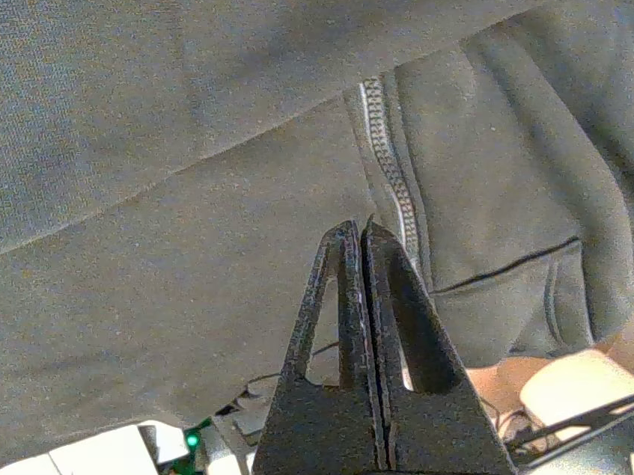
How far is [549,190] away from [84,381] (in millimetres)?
228

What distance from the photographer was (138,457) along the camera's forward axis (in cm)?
63.7

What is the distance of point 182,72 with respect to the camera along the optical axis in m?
0.148

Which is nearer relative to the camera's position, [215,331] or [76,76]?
[76,76]

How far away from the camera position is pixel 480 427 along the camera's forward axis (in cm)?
7.7

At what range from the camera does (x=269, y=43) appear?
0.496ft

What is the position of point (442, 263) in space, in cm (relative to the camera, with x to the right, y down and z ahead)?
(6.3, 1.3, 24.3)

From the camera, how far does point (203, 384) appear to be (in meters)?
0.234

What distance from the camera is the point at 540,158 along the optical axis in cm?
22.3

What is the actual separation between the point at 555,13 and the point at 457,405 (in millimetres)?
158

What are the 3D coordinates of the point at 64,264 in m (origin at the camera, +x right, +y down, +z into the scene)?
(-0.085, 0.009, 0.164)

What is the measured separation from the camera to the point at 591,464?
15.98 inches

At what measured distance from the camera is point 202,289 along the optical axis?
7.69 inches

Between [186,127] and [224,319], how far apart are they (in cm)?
9.0

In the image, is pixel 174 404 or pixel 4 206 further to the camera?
pixel 174 404

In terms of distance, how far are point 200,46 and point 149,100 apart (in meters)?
0.022

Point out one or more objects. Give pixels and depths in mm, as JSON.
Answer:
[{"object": "zipper", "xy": [390, 173], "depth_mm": 202}]

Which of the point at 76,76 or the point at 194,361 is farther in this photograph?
the point at 194,361
